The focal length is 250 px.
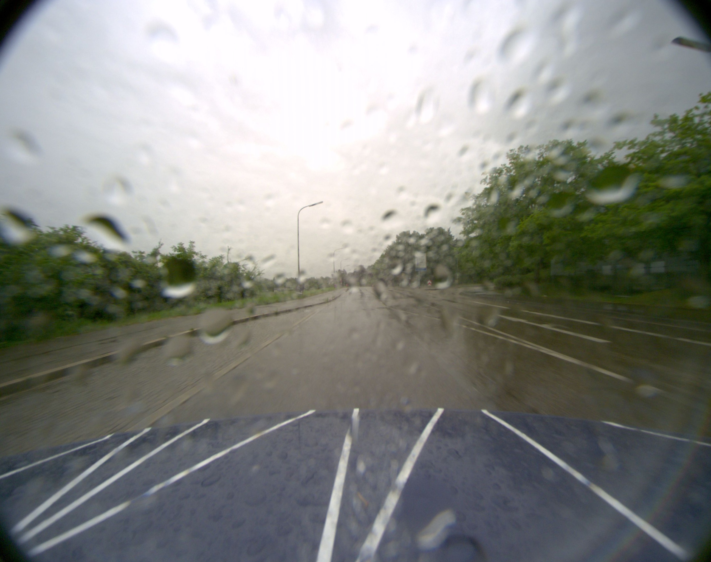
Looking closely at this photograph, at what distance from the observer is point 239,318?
1148cm

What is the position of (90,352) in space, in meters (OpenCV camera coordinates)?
(-6.52, 1.68, 6.13)

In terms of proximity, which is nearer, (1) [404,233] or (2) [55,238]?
(2) [55,238]

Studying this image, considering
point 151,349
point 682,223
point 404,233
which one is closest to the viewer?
point 151,349

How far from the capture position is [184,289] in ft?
53.5

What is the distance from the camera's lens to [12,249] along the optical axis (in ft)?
27.3

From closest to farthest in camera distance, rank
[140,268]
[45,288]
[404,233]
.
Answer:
[45,288], [140,268], [404,233]

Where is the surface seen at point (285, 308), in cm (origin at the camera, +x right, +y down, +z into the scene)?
(-431, 151, 1514)

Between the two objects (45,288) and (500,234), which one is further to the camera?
(500,234)

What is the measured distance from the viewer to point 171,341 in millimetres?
7301

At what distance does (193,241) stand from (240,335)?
78.9ft

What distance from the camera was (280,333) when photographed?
817cm

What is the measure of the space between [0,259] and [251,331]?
7493 millimetres

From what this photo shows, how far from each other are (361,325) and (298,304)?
9.64m

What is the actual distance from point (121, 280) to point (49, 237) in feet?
11.2

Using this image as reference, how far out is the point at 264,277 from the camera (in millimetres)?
23539

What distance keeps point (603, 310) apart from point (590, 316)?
1160mm

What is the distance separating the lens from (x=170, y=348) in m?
7.10

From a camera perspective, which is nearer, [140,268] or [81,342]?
[81,342]

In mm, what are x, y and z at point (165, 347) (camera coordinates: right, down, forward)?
(-5427, 1803, 7072)

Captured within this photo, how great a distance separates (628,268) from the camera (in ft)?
69.4

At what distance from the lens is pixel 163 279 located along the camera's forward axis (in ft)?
47.7

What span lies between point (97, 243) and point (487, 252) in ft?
83.9
